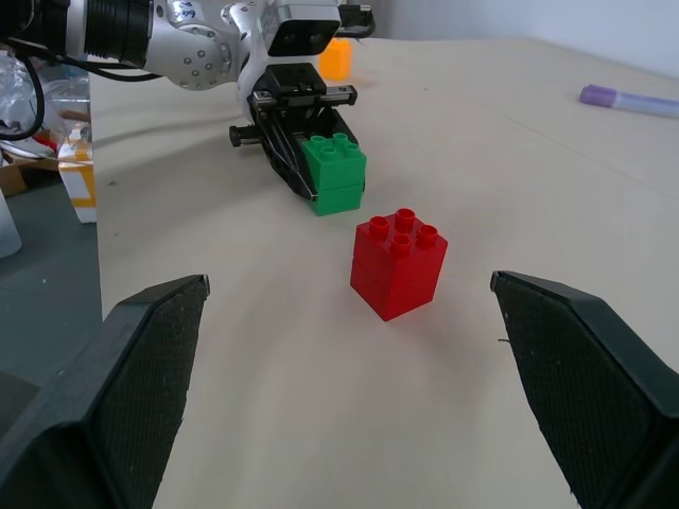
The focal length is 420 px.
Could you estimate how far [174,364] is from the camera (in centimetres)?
8.0

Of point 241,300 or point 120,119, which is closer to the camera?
point 241,300

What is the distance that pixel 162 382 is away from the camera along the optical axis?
74 mm

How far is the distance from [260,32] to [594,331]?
0.278 metres

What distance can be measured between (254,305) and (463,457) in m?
0.115

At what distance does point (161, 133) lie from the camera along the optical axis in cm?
36.3

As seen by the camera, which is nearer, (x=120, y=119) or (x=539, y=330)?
(x=539, y=330)

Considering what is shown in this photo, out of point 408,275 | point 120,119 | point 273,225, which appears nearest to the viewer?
point 408,275

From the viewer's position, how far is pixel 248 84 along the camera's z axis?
297mm

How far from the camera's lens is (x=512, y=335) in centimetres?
9.5

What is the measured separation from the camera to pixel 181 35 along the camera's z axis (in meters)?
0.305

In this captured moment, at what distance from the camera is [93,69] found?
32.5 cm

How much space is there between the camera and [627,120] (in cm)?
46.8

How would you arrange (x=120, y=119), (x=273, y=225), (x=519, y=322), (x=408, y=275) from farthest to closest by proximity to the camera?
(x=120, y=119), (x=273, y=225), (x=408, y=275), (x=519, y=322)

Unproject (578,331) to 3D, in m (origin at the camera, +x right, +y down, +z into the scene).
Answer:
(0.041, 0.013, 0.071)

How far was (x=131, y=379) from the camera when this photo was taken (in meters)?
0.062

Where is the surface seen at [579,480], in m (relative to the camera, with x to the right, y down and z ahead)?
(0.041, 0.039, 0.070)

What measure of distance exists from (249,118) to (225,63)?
0.059m

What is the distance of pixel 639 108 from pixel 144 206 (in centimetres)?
55.3

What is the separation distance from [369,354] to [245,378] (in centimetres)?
5.5

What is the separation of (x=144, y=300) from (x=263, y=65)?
254 mm

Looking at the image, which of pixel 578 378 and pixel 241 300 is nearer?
pixel 578 378

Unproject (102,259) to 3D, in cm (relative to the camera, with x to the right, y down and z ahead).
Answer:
(-12.7, 0.4, 22.9)
